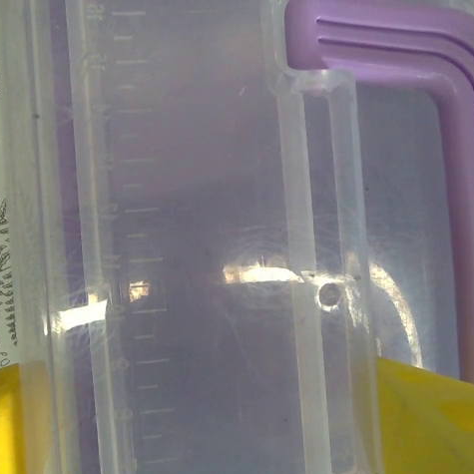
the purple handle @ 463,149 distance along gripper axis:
136 mm.
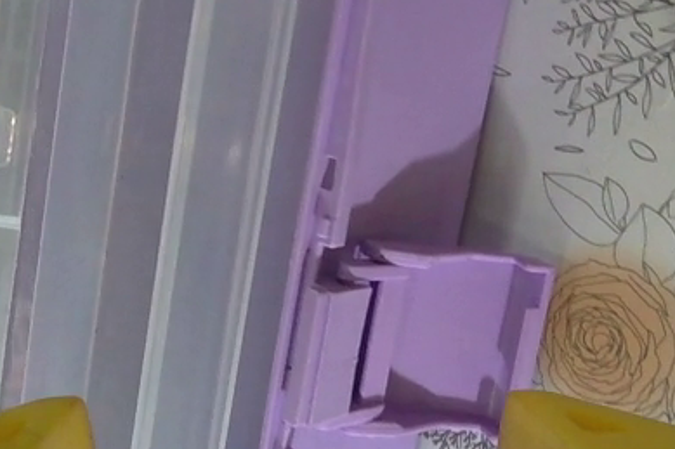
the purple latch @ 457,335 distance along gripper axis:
50 mm.
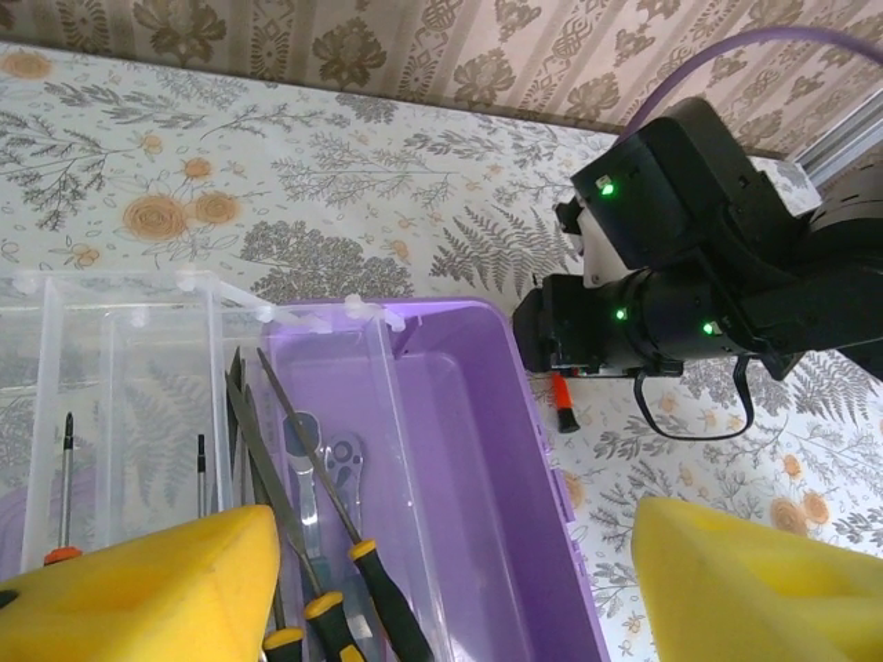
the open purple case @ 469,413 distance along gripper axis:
256 mm.
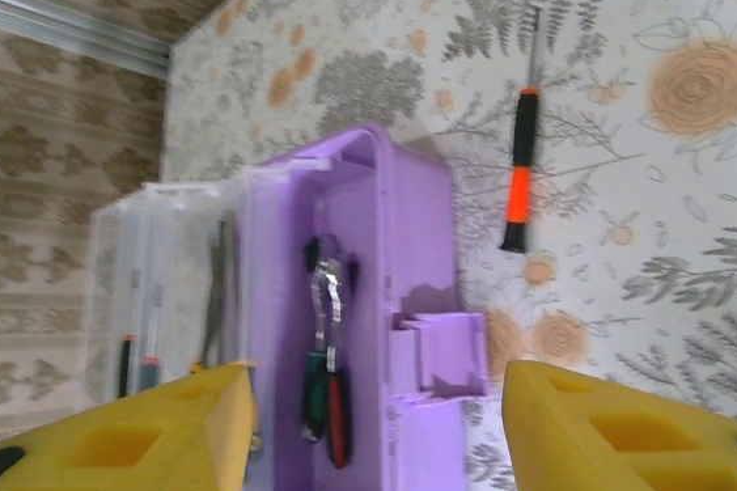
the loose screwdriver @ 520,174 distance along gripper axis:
197 mm.
